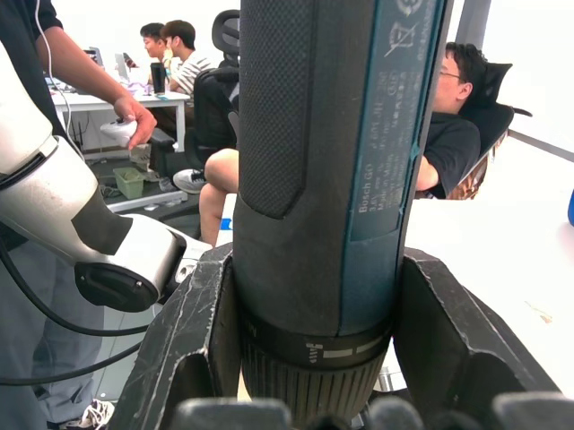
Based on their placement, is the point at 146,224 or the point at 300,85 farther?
the point at 146,224

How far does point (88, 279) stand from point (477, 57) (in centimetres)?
116.8

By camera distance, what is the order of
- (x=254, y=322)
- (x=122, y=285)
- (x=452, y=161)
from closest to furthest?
(x=254, y=322) → (x=122, y=285) → (x=452, y=161)

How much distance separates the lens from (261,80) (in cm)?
6.0

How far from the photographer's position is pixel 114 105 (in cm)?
79.7

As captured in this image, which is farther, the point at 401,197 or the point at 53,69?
the point at 53,69

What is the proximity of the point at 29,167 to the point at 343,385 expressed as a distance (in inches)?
10.31

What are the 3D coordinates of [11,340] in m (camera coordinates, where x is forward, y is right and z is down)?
(0.555, -0.447, 0.208)

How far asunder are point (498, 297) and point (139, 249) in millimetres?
426

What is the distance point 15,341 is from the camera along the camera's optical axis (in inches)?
22.39

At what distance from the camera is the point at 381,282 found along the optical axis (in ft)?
0.230

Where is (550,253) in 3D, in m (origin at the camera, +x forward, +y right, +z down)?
(0.562, 0.422, 0.067)

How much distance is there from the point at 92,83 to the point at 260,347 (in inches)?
34.28

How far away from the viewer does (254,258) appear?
0.230 feet

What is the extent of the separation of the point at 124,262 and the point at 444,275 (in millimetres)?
267

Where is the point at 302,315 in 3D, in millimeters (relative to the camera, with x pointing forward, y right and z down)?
(69, 3, 21)

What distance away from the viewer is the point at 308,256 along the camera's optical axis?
0.209 ft

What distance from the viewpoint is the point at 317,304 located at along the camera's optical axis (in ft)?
0.221

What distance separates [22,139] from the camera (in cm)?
23.3

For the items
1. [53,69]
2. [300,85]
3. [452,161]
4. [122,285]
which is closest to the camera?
[300,85]

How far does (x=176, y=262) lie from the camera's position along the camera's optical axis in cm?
30.7

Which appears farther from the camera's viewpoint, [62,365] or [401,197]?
[62,365]

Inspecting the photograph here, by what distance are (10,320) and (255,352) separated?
64.2 cm
